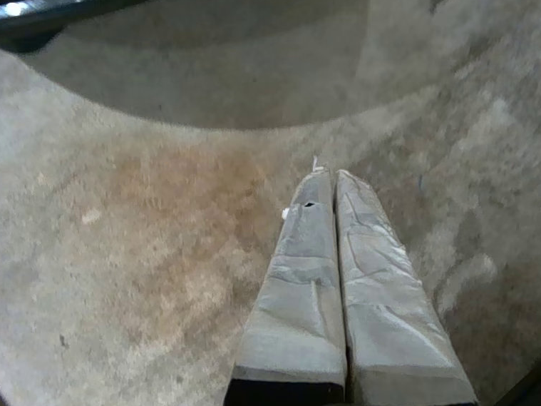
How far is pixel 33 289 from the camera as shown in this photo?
2.066 ft

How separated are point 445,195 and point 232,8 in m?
0.404

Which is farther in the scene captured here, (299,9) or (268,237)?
(299,9)

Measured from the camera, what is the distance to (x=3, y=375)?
614mm

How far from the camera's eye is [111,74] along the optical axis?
26.57 inches

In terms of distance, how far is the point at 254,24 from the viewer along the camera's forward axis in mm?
671

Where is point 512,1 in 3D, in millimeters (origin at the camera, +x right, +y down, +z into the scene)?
(348, -289, 649)

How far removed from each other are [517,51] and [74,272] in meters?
0.686

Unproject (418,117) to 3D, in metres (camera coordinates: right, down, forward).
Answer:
(0.203, -0.118, 0.629)

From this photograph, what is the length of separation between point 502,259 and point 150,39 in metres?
0.578

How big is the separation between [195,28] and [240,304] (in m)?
0.399

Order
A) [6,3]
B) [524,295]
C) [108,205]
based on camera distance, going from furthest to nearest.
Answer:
[108,205], [524,295], [6,3]

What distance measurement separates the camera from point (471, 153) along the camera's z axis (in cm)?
61.5

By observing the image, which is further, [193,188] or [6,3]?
[193,188]

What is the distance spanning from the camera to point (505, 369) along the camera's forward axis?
564mm

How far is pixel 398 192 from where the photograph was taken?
0.613 meters

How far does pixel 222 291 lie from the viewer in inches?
23.92

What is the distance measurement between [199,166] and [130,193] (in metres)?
0.102

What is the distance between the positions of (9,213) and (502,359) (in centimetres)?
68.7

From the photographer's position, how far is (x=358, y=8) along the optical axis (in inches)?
26.13

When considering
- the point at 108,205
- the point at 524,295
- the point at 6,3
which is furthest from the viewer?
the point at 108,205

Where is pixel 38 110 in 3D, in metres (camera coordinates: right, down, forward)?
(-0.334, -0.133, 0.674)

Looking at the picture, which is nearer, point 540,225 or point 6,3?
point 6,3
